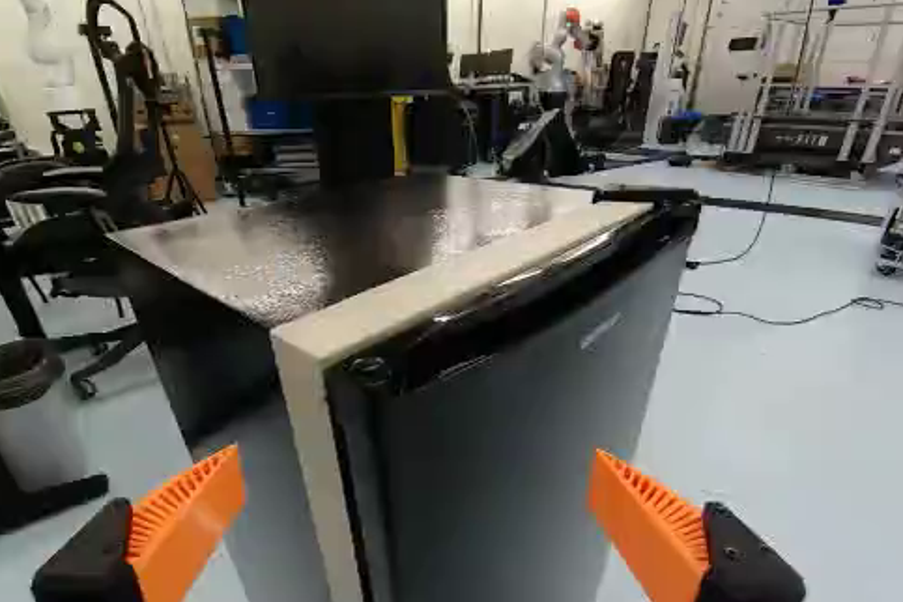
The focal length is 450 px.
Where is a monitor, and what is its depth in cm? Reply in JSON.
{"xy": [346, 21], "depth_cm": 346.3}
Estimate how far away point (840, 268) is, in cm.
249.2
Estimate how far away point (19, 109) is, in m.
3.95
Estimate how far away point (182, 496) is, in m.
0.14
